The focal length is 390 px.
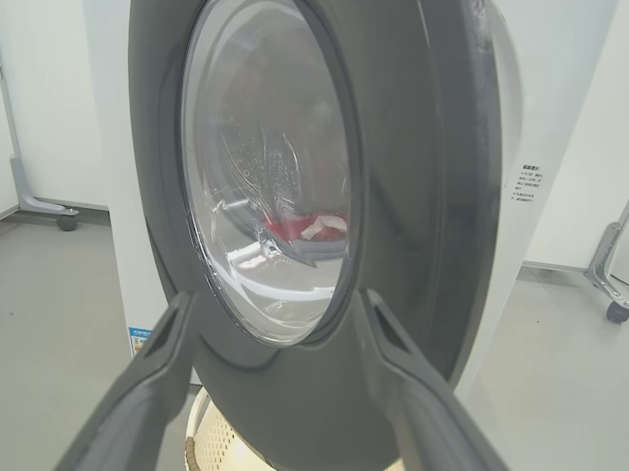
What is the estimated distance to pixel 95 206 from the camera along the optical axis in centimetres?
117.8

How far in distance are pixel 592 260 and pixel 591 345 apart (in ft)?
1.054

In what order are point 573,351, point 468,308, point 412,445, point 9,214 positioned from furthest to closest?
1. point 9,214
2. point 573,351
3. point 468,308
4. point 412,445

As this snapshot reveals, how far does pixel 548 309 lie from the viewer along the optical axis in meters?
1.140

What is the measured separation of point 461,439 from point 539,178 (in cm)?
51.6

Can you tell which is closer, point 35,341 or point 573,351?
point 35,341

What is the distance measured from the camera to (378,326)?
95mm

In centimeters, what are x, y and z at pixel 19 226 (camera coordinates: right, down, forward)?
(-96.8, -3.2, 117.9)

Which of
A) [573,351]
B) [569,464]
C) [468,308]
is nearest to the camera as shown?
[468,308]

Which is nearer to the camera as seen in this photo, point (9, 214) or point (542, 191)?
point (542, 191)

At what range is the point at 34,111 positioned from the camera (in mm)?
1043

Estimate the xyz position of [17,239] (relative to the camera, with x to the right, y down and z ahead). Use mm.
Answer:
(-914, 9, 1101)

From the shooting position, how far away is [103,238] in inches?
46.55

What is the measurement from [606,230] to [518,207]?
859 millimetres

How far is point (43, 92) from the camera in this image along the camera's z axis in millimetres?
1019

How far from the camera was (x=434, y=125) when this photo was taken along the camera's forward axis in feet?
0.436

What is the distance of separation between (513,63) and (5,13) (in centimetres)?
118.2

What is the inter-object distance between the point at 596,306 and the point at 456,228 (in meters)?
1.315

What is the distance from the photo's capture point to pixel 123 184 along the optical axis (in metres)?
0.519

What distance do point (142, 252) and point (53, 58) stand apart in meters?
0.786

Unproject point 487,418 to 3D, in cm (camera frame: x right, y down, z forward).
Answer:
(32.0, 33.9, 73.0)

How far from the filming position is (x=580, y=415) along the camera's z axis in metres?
0.777

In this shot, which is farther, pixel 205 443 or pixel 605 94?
pixel 605 94
